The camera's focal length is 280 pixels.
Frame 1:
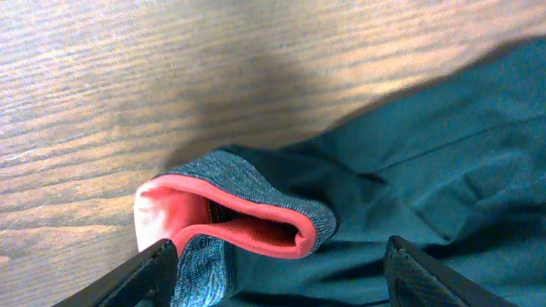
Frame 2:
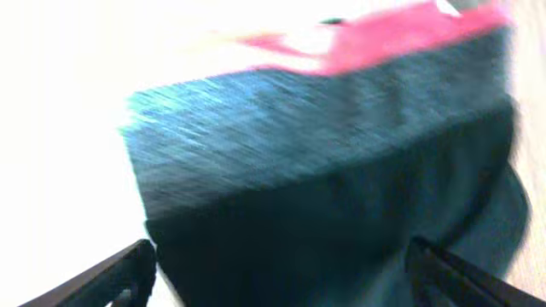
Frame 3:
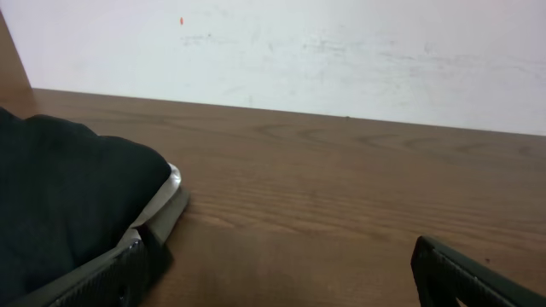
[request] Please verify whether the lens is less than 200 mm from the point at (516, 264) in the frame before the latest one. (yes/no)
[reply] no
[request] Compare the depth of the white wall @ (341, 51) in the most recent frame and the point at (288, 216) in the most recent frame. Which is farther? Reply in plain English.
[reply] The white wall @ (341, 51) in the most recent frame.
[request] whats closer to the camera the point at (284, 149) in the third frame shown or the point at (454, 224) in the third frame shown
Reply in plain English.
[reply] Should be the point at (454, 224) in the third frame shown.
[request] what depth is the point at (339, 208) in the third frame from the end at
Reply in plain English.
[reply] Roughly 182 mm from the viewpoint.
